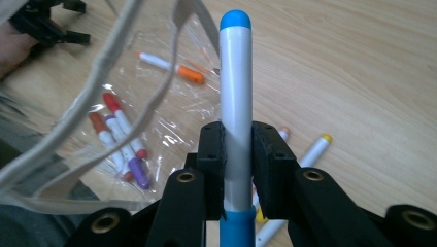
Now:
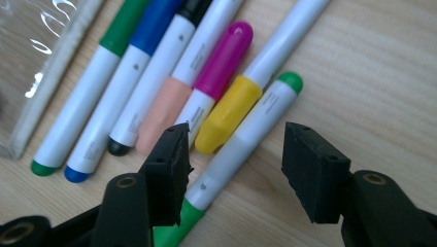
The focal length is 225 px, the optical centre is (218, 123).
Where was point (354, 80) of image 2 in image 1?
hidden
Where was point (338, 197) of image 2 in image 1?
on the gripper
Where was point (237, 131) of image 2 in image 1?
hidden
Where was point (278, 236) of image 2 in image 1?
out of view
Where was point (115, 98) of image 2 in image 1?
hidden
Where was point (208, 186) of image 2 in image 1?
[261, 240]
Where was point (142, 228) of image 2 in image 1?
on the gripper
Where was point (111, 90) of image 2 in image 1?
hidden
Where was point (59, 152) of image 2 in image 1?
hidden
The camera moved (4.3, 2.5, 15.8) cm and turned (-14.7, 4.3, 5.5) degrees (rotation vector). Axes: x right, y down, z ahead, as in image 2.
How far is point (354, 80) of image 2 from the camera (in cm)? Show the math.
Match in image 1: hidden, so can't triangulate
Depth by eye ≈ 12.6 cm
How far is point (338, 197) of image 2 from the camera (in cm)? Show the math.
Match in image 1: it moves with the camera, so can't triangulate
Depth by eye ≈ 7.0 cm
